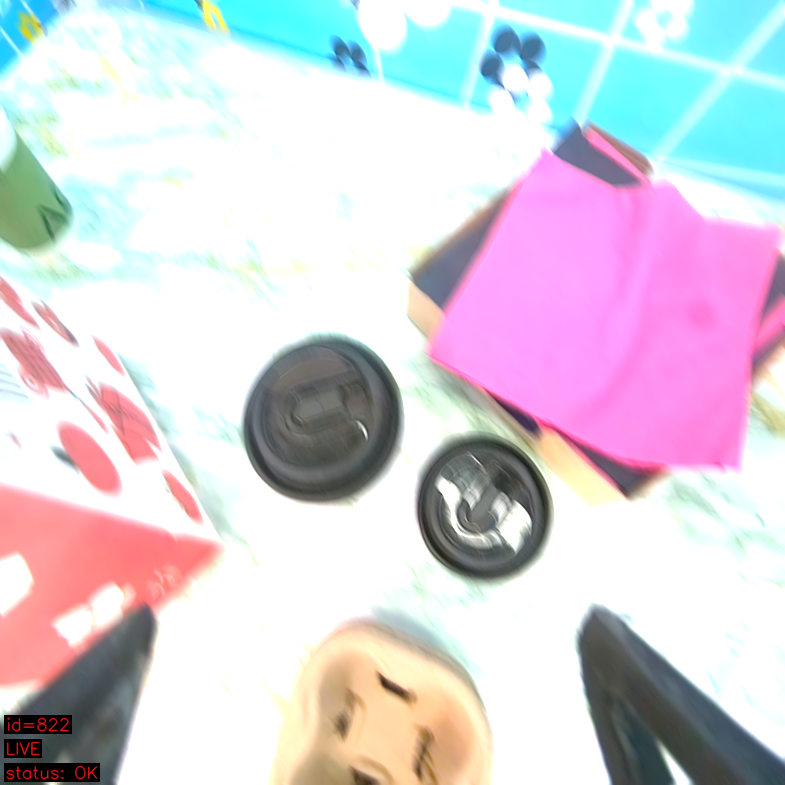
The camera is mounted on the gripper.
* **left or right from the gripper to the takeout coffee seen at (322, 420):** left
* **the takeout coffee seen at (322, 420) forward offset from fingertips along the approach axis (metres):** 0.132
